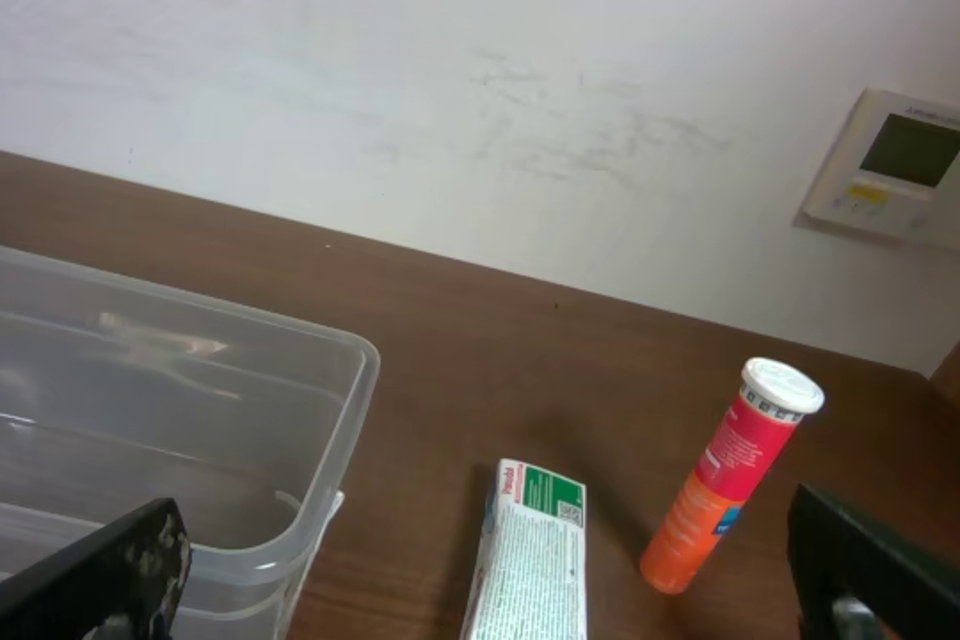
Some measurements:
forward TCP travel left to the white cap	5.7 inches
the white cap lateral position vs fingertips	5.4 inches to the right
